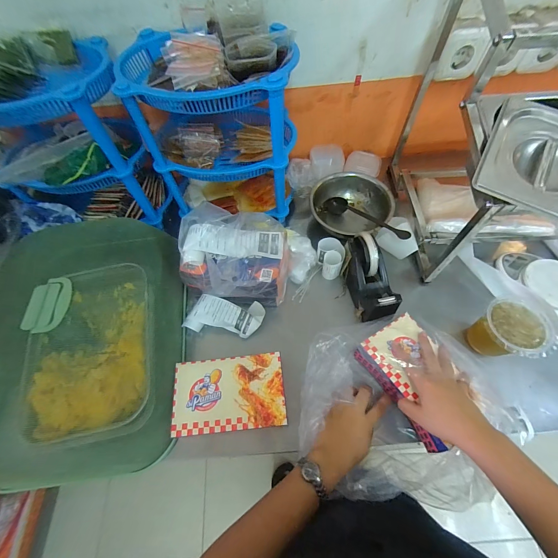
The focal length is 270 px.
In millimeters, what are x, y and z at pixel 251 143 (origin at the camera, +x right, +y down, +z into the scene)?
(-54, -267, 538)

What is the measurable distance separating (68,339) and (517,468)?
27.20 inches

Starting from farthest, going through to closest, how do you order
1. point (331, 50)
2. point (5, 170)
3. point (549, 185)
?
point (331, 50)
point (5, 170)
point (549, 185)

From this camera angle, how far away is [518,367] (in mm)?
481

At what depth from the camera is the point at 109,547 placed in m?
1.041

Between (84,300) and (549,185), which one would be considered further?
(84,300)

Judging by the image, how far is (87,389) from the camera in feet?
1.444

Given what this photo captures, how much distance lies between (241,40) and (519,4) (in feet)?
1.708

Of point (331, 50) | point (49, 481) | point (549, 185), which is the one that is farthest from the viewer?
point (331, 50)

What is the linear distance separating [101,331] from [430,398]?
578 millimetres

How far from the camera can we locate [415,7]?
0.487 m

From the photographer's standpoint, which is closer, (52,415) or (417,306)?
(52,415)

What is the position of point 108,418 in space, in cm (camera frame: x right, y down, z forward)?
(-27.2, 22.3, 43.4)

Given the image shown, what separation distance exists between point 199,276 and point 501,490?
0.461 m

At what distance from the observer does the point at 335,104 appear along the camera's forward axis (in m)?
0.620

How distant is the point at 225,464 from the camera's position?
3.599 ft

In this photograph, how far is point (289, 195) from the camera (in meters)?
0.657

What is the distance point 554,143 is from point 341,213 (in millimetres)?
362

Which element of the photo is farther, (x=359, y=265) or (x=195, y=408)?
(x=359, y=265)

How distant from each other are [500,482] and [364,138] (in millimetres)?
691

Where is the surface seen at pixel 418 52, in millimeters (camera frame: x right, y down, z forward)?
(274, -446, 542)

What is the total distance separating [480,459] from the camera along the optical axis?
1.051ft

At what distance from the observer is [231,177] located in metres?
0.539
